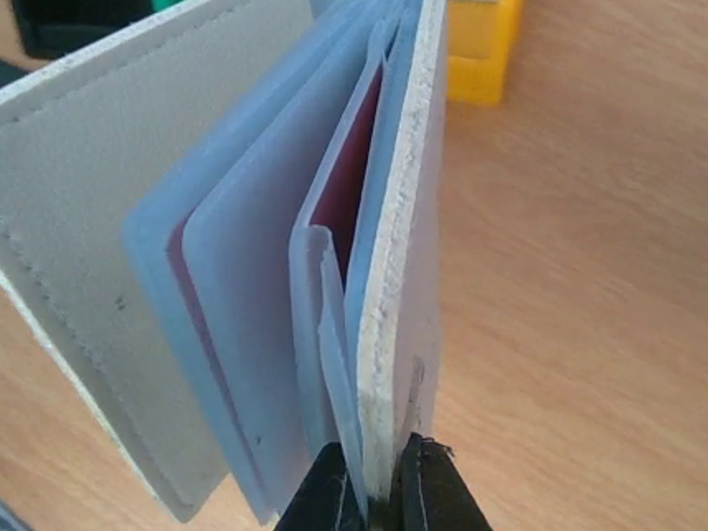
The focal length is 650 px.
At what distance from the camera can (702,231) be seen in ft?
1.286

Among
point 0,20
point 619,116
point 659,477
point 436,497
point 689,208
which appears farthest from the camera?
point 0,20

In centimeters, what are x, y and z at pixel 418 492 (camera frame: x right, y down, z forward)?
(0.7, 2.6, 7.4)

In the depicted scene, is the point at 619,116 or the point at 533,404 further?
the point at 619,116

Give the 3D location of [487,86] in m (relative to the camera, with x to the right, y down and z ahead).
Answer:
(0.085, -0.114, 0.408)

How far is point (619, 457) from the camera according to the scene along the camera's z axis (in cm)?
36.2

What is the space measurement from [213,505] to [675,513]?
0.264 m

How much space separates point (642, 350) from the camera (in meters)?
0.377

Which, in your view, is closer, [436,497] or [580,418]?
[436,497]

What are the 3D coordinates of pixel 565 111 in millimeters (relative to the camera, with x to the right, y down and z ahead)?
(144, -105, 433)

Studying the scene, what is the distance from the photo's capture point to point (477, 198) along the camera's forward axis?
42.5cm

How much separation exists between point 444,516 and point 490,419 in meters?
0.328

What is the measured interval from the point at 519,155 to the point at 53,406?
0.350m

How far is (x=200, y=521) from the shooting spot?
394mm

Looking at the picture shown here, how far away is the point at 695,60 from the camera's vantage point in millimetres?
427

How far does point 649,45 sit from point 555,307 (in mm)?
201

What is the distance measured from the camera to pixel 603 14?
0.451 meters

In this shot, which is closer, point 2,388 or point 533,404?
point 533,404

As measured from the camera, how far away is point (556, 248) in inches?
15.96

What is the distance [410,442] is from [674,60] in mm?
435

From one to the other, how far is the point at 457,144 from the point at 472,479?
0.216 meters

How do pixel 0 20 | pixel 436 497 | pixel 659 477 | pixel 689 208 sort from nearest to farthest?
1. pixel 436 497
2. pixel 659 477
3. pixel 689 208
4. pixel 0 20

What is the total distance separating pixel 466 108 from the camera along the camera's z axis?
0.447m
